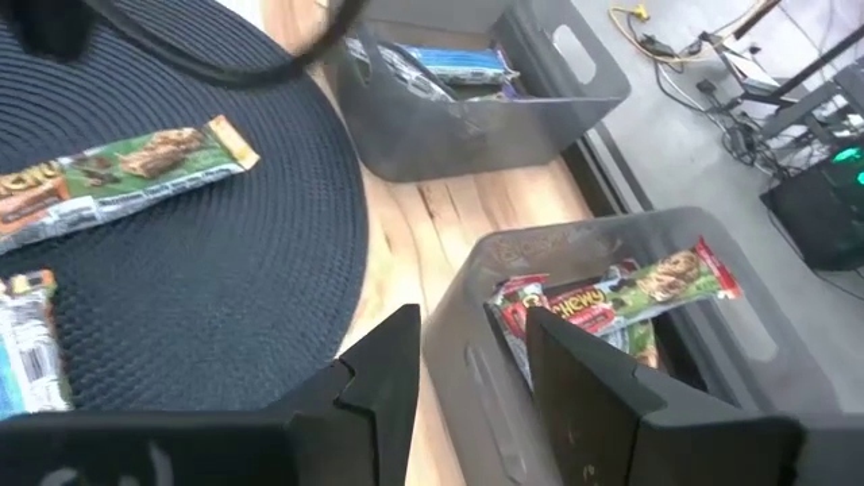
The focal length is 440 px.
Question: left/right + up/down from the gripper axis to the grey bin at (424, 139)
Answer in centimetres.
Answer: It's 1.5 centimetres to the left and 2.4 centimetres up.

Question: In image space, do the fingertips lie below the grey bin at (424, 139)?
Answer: Yes.

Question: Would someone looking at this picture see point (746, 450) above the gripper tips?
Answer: No.

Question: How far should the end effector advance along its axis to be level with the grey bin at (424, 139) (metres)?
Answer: That'd be 0.172 metres.

